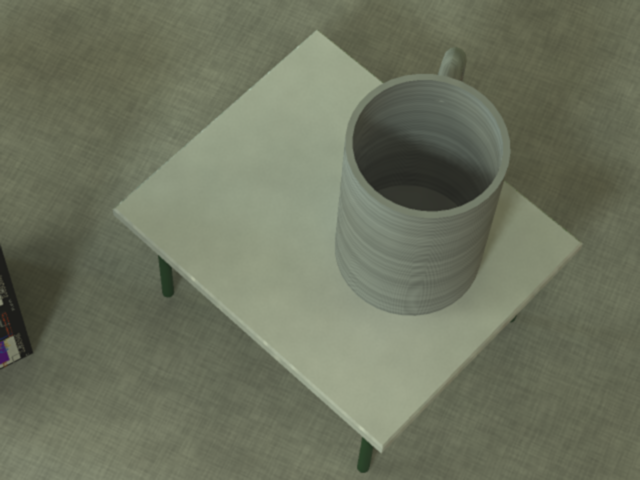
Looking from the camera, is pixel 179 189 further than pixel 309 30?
No

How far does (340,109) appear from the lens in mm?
816

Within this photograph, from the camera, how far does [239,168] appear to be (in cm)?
79.9

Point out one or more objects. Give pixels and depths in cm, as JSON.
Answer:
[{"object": "mug", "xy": [421, 169], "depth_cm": 77.9}]

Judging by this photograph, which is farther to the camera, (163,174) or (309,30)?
(309,30)

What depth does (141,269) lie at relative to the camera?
87.4cm

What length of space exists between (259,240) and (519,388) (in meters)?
0.17

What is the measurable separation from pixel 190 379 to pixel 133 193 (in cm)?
11.0

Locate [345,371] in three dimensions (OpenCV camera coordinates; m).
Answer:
(0.011, 0.059, 0.755)

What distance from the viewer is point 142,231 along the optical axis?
0.78 metres

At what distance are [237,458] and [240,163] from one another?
14.7cm

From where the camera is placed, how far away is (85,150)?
2.966 ft

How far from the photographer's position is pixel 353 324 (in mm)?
766

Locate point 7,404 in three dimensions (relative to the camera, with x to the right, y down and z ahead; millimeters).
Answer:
(-156, 82, 838)

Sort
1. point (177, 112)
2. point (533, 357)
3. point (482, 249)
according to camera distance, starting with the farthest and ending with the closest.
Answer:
point (177, 112) > point (533, 357) > point (482, 249)

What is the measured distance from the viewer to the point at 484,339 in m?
0.77

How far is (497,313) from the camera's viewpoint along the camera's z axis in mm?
771

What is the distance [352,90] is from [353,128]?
4.95 inches
